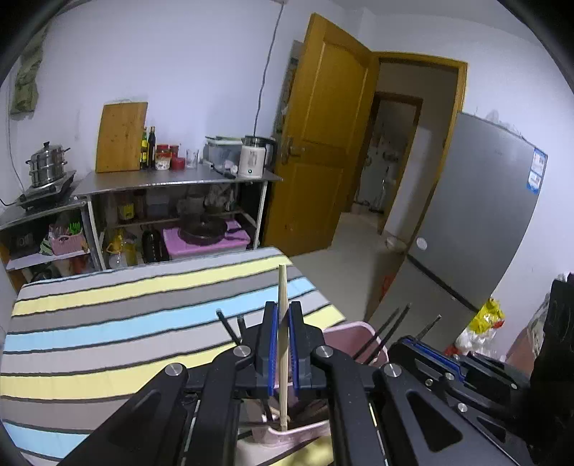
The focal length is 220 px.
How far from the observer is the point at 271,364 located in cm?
7.6

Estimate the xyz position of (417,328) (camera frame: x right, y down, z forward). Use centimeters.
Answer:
(70.1, 41.1, 95.5)

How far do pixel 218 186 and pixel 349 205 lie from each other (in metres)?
2.408

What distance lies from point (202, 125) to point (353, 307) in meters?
1.666

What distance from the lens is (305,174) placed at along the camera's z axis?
4.958ft

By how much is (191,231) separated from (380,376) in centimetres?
130.8

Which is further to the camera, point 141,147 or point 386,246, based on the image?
point 386,246

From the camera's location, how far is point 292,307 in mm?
112

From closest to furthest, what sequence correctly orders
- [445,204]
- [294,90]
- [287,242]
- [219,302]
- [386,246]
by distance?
[219,302] → [445,204] → [294,90] → [287,242] → [386,246]

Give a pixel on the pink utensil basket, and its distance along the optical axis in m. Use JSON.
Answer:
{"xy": [353, 332], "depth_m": 0.251}

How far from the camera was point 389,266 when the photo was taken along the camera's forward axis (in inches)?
84.65

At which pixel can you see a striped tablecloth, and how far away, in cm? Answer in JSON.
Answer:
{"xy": [108, 323], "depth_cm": 29.0}

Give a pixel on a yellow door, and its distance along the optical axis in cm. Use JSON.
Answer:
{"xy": [319, 143], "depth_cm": 142.9}

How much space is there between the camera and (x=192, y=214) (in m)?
1.321

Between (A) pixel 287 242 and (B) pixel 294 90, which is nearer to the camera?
(B) pixel 294 90

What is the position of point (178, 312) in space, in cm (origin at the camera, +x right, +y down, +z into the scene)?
(-19.6, 11.6, 36.6)

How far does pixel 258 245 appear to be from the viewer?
1545 millimetres

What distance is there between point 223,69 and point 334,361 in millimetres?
1662

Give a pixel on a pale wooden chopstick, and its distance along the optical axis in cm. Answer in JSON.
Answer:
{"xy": [282, 294], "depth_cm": 12.8}

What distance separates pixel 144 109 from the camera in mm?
915

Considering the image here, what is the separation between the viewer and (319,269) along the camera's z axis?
184.9 cm
